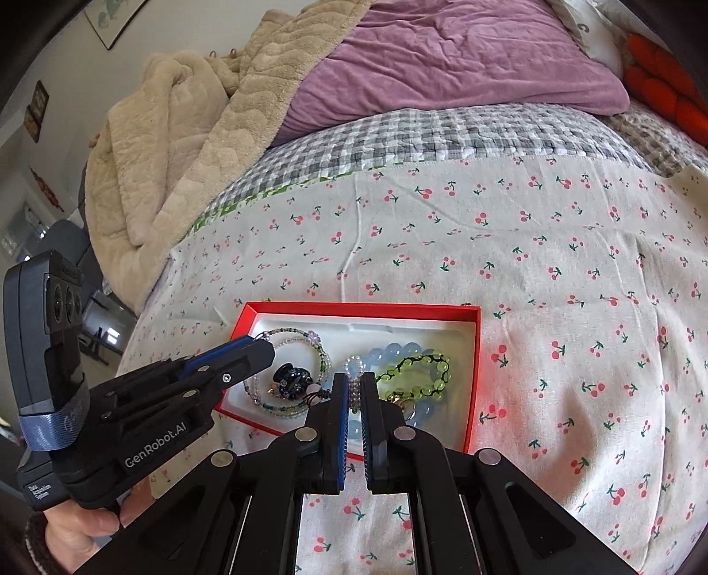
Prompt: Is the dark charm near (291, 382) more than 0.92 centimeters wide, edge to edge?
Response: yes

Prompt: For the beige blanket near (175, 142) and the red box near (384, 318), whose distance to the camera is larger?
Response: the beige blanket

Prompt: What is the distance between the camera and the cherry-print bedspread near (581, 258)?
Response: 16.6 centimeters

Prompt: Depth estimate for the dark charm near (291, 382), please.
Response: 17.0 centimeters

